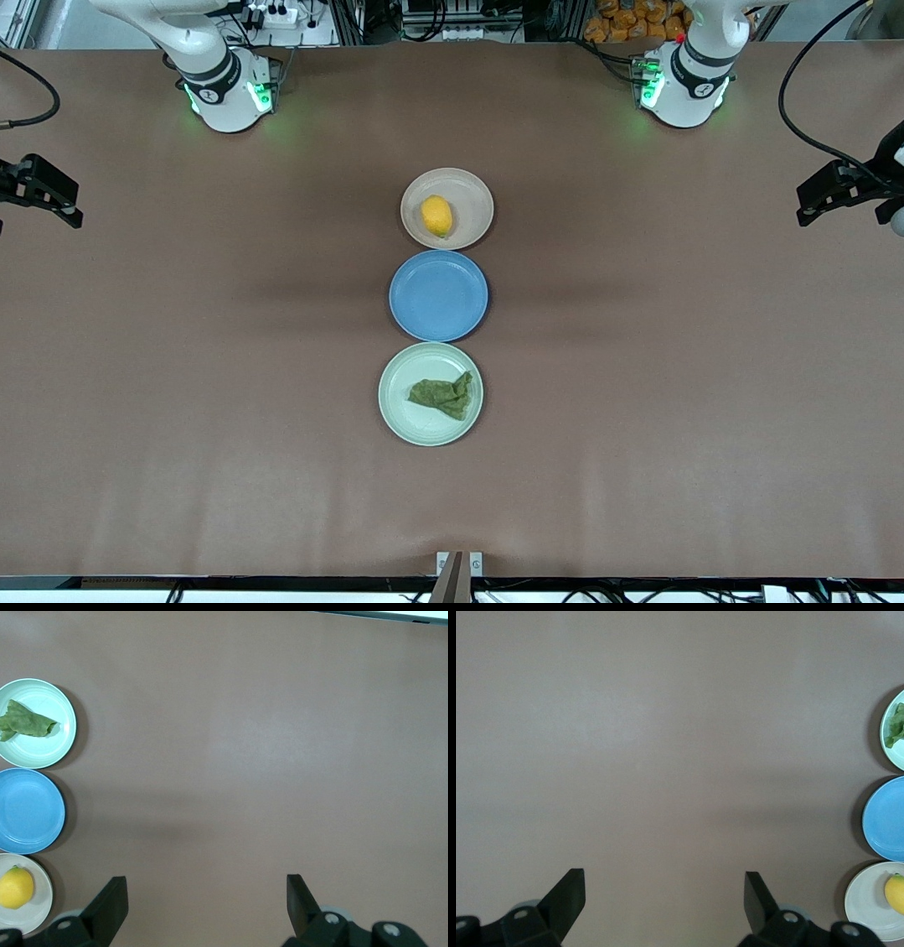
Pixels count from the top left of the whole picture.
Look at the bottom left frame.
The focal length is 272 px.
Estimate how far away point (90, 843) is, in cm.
63.5
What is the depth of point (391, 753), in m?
0.625
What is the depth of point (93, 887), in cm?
64.1
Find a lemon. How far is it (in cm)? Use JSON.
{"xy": [15, 887], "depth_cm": 58.8}
